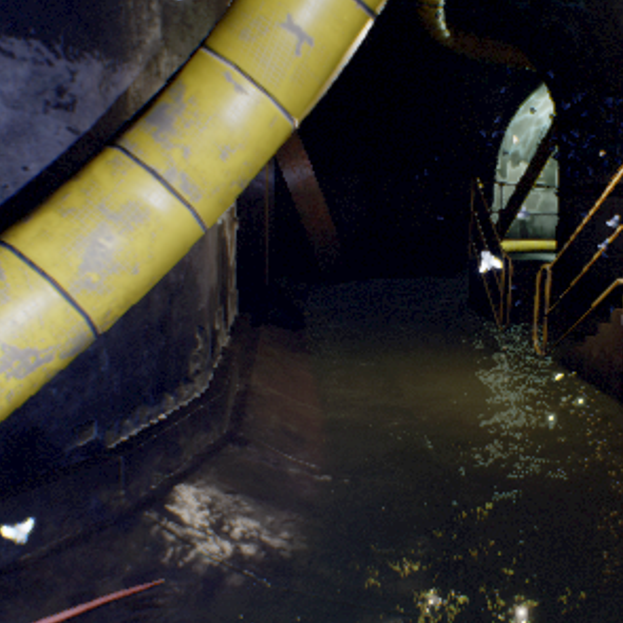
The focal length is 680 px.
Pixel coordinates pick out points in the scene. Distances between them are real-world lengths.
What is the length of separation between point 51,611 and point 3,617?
5.7 inches

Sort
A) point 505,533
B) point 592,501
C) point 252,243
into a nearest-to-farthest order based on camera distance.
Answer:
point 505,533
point 592,501
point 252,243

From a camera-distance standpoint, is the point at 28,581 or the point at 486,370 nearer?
the point at 28,581

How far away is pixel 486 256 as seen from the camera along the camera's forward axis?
37.4 inches

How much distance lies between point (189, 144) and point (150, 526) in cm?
163

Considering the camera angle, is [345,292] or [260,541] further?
[345,292]

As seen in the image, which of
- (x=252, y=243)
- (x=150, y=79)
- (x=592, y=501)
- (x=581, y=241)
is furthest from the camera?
(x=581, y=241)

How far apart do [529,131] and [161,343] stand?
1712 centimetres

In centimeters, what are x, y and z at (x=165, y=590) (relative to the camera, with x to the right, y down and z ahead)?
(-52, 107, 278)

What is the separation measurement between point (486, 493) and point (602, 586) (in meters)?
1.14

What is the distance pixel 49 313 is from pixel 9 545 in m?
1.06

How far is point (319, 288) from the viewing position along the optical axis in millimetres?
12059

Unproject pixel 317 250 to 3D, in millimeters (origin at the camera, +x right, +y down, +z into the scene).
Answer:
(117, -589, 6548)

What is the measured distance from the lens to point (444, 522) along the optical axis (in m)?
3.59

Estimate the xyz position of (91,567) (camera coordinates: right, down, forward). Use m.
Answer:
(-0.78, 0.95, 2.75)

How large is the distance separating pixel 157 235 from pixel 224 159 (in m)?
0.33

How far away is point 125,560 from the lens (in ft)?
9.27

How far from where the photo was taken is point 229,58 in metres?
2.27

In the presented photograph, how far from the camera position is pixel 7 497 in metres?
2.68

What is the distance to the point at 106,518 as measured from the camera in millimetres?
3011

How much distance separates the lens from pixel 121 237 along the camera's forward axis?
220cm

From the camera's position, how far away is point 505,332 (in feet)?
28.4

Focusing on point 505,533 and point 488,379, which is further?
point 488,379
